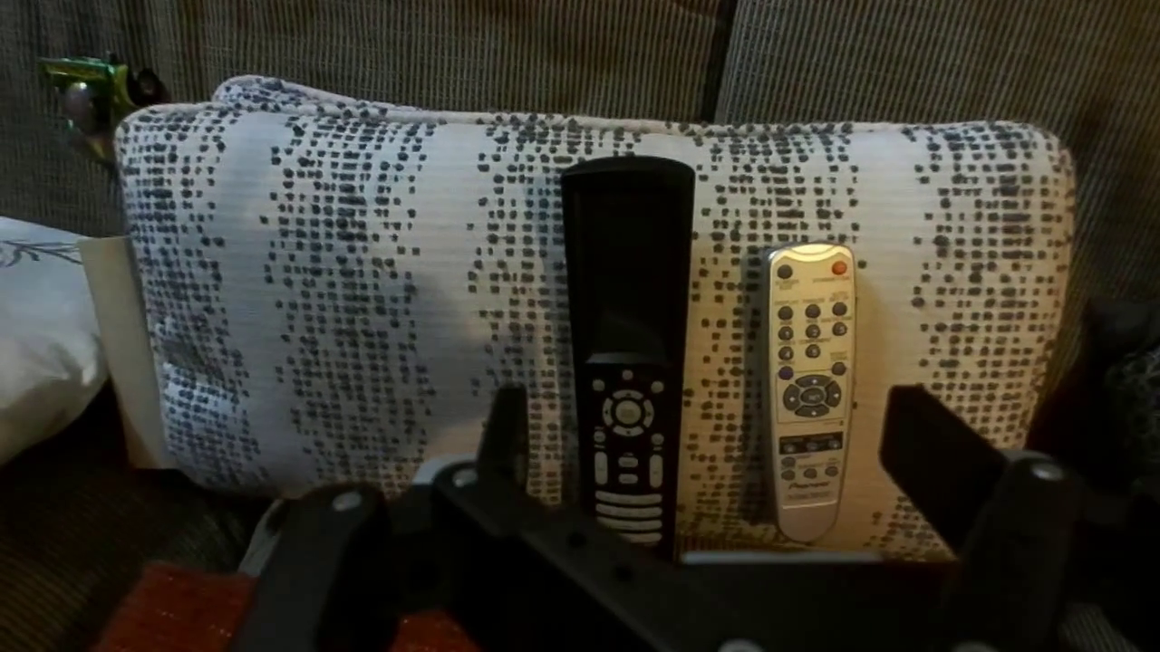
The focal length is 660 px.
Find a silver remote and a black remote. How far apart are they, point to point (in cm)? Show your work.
Silver remote: pixel (807, 273), depth ≈ 33.3 cm
Black remote: pixel (626, 191), depth ≈ 30.7 cm
Offset in the image plane ≈ 9.9 cm
Depth offset = 33.3 - 30.7 = 2.6 cm
Total distance = sqrt(offset in the image plane^2 + depth offset^2) = sqrt(9.9^2 + 2.6^2) = 10.2 cm
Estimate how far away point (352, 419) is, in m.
0.394
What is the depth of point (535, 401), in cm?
36.9
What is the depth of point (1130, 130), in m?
0.458
